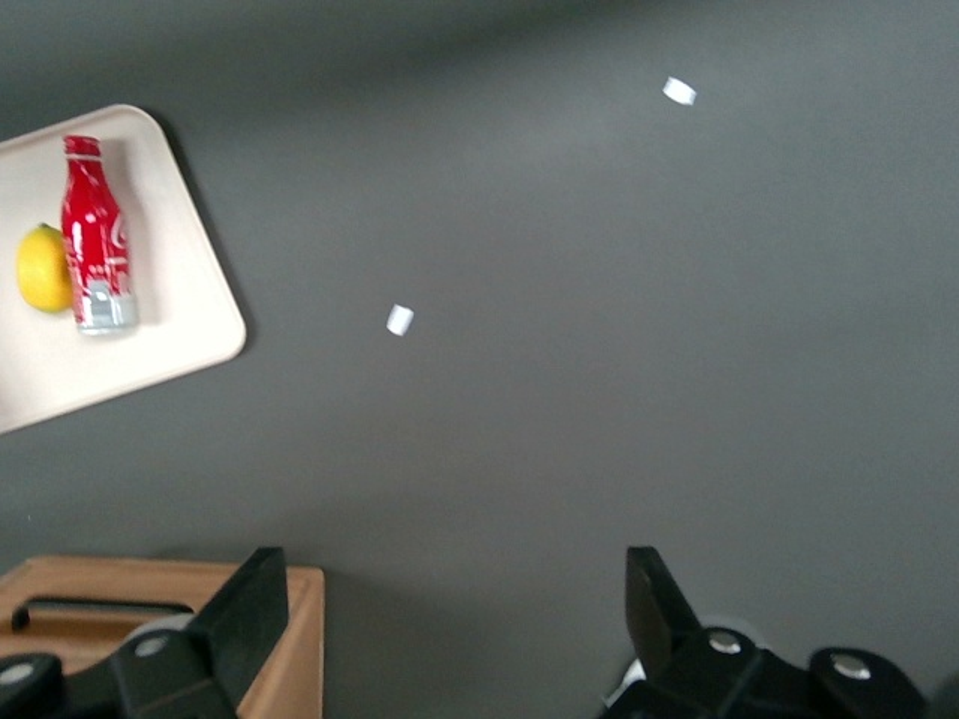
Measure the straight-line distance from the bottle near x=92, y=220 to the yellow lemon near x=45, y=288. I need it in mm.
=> 82 millimetres
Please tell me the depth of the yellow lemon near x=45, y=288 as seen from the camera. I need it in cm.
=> 54.8 centimetres
